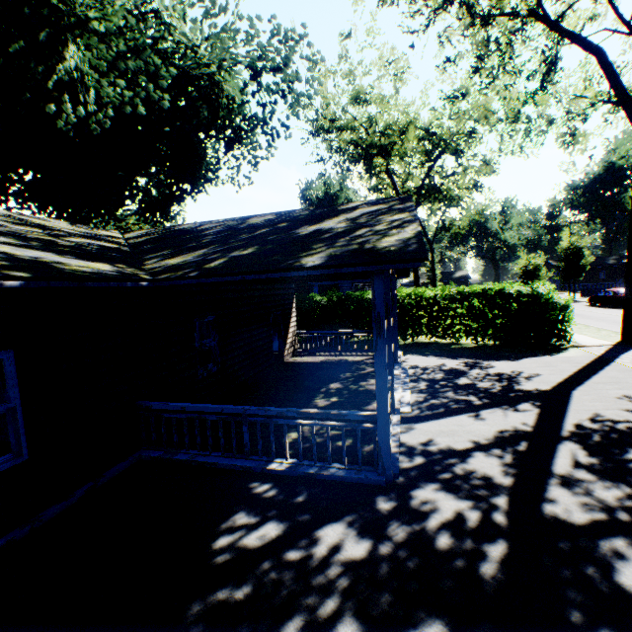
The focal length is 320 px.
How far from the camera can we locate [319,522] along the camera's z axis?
4434mm

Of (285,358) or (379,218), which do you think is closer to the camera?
(379,218)

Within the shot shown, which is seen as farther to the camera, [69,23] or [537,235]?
[537,235]

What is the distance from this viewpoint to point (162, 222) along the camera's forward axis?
68.0ft

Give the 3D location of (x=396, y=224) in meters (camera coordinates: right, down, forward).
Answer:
(1.54, -1.75, 6.06)

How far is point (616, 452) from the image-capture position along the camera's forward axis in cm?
572

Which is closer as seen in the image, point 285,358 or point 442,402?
point 442,402

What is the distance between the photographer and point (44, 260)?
4.39 metres

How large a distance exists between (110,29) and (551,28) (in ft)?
61.5

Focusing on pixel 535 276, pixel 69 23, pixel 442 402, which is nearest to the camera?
pixel 442 402

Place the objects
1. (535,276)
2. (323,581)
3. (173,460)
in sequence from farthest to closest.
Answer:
1. (535,276)
2. (173,460)
3. (323,581)

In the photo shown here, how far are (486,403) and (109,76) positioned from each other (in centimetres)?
1541

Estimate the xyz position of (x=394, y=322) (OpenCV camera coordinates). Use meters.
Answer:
(3.03, 0.25, 12.18)

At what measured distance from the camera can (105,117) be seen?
52.2 ft

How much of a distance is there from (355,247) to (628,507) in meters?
5.32

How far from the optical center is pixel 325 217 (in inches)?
317

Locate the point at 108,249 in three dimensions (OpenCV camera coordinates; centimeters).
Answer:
(-461, -148, 702)

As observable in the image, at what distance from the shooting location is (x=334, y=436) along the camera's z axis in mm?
6730

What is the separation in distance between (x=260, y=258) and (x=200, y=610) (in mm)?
4549

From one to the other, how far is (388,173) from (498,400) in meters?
25.4

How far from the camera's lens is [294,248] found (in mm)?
5602

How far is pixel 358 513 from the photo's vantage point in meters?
4.56

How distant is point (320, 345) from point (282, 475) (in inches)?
508
